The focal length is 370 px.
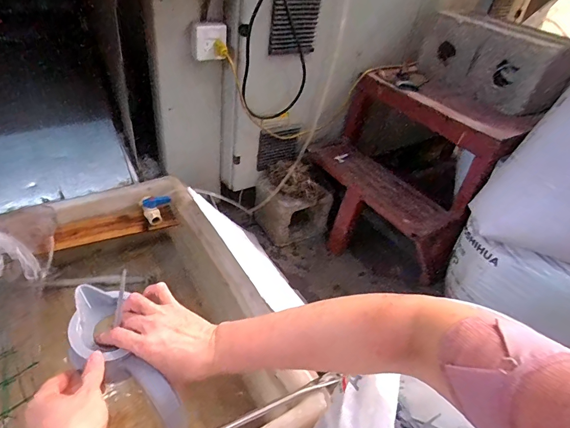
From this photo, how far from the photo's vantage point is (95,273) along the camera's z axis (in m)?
0.953

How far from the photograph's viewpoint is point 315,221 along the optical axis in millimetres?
1282

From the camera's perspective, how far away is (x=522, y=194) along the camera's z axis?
35.83 inches

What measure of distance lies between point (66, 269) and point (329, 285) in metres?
0.814

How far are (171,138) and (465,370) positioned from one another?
100.3cm

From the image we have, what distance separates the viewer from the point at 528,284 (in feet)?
2.841

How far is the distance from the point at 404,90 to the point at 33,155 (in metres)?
1.092

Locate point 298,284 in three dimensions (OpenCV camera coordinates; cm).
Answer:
(4.4, 24.9, 130.3)

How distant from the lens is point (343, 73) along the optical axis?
3.925 feet

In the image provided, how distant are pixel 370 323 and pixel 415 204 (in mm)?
811

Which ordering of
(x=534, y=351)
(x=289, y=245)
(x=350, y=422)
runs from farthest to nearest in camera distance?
(x=289, y=245), (x=350, y=422), (x=534, y=351)

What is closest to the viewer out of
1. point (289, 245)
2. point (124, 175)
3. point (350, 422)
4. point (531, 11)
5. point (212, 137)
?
point (350, 422)

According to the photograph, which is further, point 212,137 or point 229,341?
point 212,137

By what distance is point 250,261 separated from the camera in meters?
1.180

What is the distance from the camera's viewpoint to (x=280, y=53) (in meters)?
1.042

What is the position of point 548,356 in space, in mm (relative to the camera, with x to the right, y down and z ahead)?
(171, 93, 253)

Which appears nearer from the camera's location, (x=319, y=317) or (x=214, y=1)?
(x=319, y=317)

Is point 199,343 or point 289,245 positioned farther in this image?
point 289,245

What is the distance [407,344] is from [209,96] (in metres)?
0.933

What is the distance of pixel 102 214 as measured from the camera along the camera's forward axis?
1.030 m

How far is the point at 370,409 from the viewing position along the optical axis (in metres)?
0.416

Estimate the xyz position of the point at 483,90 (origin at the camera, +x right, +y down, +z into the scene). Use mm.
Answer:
(598, -372, 1156)

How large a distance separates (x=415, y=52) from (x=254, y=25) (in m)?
0.755
